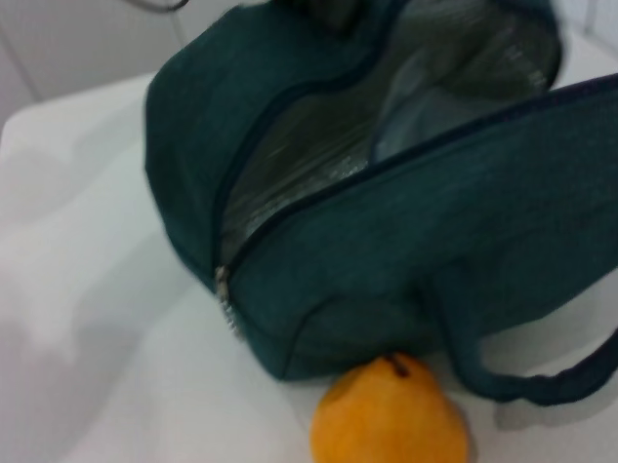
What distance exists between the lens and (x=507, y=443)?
13.17 inches

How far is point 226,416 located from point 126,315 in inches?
4.72

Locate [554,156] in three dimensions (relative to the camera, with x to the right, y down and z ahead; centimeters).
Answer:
(8.9, -2.7, 21.5)

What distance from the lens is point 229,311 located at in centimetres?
31.8

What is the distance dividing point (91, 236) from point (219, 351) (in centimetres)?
17.8

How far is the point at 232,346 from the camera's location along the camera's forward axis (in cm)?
40.4

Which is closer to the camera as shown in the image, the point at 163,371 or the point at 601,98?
the point at 601,98

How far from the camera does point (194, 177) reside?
26.5 cm

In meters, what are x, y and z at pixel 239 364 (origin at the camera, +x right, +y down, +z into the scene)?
(-0.046, 0.088, 0.392)

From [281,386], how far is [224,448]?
5.1cm

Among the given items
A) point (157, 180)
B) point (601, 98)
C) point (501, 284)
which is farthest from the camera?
point (157, 180)

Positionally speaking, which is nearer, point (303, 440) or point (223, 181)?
point (223, 181)

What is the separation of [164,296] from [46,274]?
10.7cm

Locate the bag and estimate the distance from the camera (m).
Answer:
[387, 241], 0.222 m

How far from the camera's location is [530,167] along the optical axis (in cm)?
21.5

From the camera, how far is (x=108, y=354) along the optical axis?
41.2 centimetres

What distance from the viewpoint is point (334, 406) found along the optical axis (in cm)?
30.3

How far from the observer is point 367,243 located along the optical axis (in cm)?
22.5
